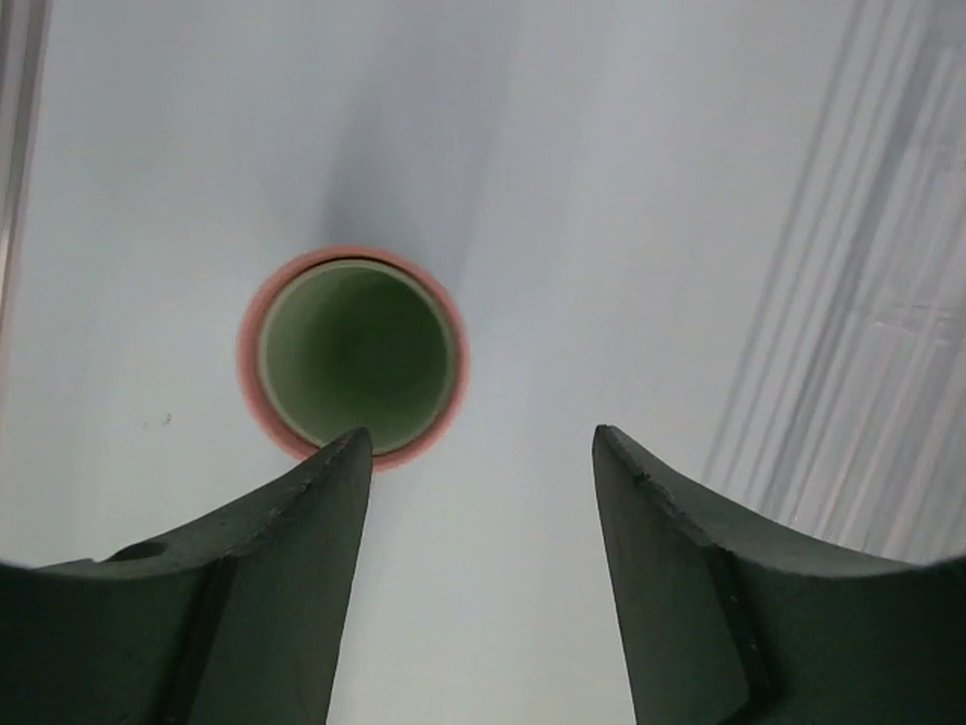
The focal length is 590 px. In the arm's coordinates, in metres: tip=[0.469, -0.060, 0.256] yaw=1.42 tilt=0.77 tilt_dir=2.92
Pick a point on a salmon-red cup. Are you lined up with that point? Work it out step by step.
Salmon-red cup: pixel (350, 339)
Spot straight below the gripper: (468, 379)
Offset right in the image ≈ -0.069 m
Offset up in the image ≈ 0.013 m
Image right, in the arm's axes = (cos(yaw), sin(yaw)) = (cos(1.42), sin(1.42)) = (0.150, 0.989)
Image up, in the arm's axes = (-sin(yaw), cos(yaw)) = (-0.989, 0.150)
Move = offset right × image right + offset up × image up = -0.069 × (0.150, 0.989) + 0.013 × (-0.989, 0.150) = (-0.023, -0.066) m
New position = tip + move = (0.469, -0.060) + (-0.023, -0.066) = (0.446, -0.126) m
Distance to move = √((-0.023)² + (-0.066)²) = 0.070 m
Lined up (within 0.02 m)? 0.070 ≥ 0.02, so no
